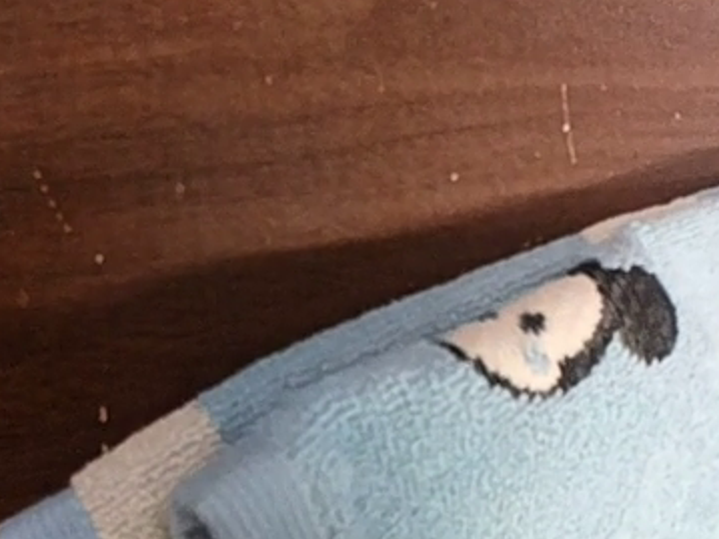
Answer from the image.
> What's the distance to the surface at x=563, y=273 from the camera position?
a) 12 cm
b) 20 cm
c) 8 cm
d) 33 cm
a
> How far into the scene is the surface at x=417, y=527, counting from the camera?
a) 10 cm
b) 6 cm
a
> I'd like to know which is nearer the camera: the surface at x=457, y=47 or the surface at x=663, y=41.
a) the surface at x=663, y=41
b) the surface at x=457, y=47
b
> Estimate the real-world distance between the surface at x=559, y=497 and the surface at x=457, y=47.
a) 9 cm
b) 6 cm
a
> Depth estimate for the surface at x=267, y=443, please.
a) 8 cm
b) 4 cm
a
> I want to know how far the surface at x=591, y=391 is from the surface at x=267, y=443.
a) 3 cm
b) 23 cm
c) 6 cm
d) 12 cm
c
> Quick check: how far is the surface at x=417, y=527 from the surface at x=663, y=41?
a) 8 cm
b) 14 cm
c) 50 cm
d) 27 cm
b
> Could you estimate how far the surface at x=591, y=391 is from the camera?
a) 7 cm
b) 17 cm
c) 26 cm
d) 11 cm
d
